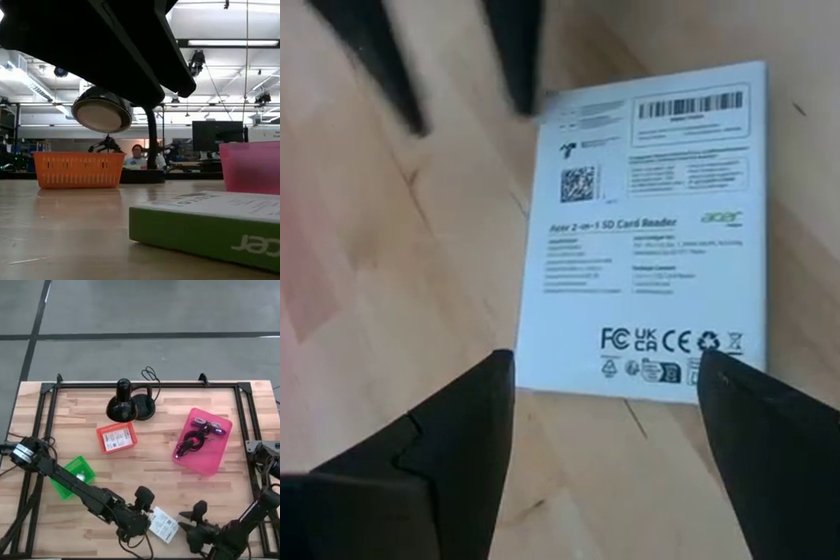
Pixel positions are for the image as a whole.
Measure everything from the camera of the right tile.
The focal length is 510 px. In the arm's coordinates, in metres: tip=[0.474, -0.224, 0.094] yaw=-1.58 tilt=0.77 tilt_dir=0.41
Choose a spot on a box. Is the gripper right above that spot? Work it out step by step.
Box: pixel (644, 233)
Spot straight below the gripper: (657, 400)
Error right in the picture ≈ 0.001 m
Error up in the picture ≈ 0.054 m
Picture right, in the arm's axes = (cos(yaw), sin(yaw)) = (cos(-1.58), sin(-1.58)) = (-0.009, -1.000)
Picture up, in the arm's axes = (-sin(yaw), cos(yaw)) = (1.000, -0.009)
Move = error right × picture right + error up × picture up = 0.001 × (-0.009, -1.000) + 0.054 × (1.000, -0.009) = (0.054, -0.001) m
Target = tip + move = (0.474, -0.224) + (0.054, -0.001) = (0.528, -0.225) m
Length of the move = √(0.054² + (-0.001)²) = 0.054 m
Lined up (within 0.02 m)? 0.054 ≥ 0.02, so no
